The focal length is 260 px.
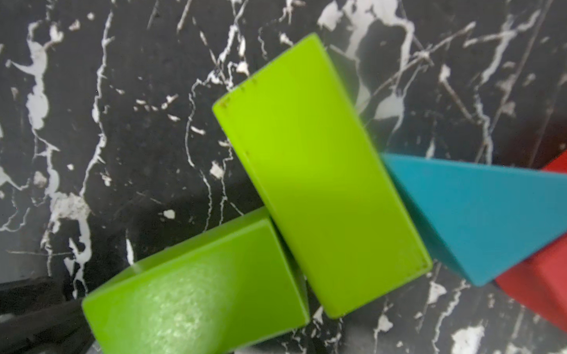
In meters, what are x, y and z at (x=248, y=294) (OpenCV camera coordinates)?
(-0.009, 0.029, 0.068)

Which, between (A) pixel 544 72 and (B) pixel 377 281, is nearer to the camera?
(B) pixel 377 281

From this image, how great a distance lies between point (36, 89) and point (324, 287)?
12.2 centimetres

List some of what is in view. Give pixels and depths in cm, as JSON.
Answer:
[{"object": "teal triangle", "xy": [483, 212], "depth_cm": 6.6}, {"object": "green block", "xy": [191, 310], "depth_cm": 6.8}]

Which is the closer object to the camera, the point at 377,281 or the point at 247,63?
the point at 377,281

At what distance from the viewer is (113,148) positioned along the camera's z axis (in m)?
0.098

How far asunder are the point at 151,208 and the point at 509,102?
0.131 m

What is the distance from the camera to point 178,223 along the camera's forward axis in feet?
0.325

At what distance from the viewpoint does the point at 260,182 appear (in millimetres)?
67

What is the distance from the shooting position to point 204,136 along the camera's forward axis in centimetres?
9.7

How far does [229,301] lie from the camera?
6.8cm

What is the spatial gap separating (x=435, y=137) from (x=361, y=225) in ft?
0.160

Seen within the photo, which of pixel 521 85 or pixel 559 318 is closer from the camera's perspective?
pixel 559 318

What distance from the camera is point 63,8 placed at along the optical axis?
9.6cm

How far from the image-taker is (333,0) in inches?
3.67

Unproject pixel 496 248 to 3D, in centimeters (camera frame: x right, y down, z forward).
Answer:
(5.3, 1.7, 6.6)

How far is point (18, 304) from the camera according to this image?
0.082 metres

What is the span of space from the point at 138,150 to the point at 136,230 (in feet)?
0.094
